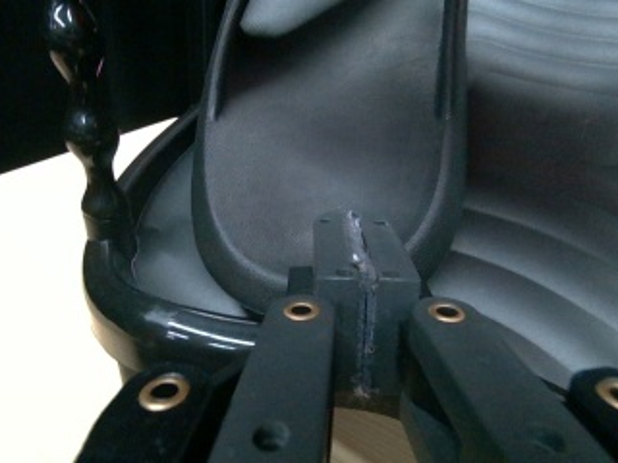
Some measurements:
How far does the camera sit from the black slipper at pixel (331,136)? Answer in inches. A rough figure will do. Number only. 5
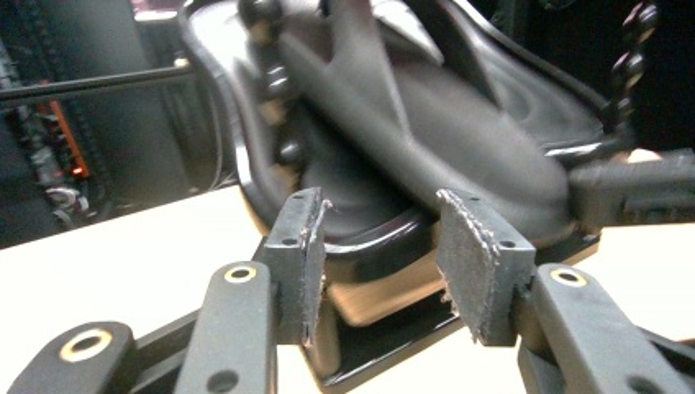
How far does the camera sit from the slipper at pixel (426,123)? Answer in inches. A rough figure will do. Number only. 8
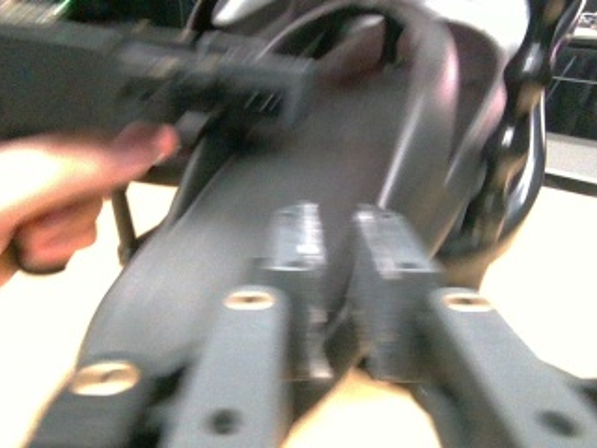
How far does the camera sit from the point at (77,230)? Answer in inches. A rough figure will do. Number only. 7
